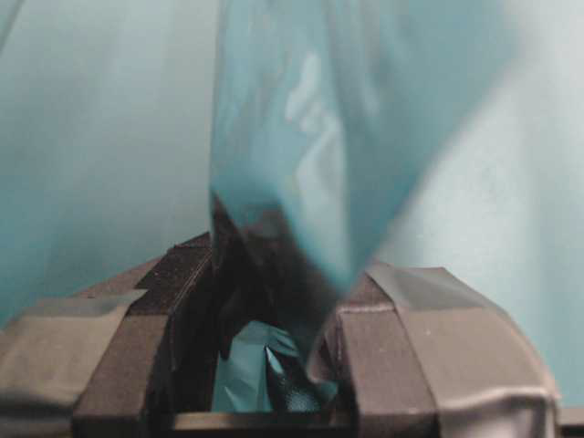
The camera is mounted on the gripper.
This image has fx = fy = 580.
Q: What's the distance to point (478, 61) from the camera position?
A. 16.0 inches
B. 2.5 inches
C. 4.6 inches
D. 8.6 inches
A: D
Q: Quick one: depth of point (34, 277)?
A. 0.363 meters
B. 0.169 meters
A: B
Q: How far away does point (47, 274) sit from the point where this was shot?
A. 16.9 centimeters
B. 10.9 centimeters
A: A
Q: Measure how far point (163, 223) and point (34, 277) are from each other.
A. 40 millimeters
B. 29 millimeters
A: A
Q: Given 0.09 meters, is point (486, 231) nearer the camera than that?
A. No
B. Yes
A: A
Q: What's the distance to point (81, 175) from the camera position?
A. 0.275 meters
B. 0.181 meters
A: B
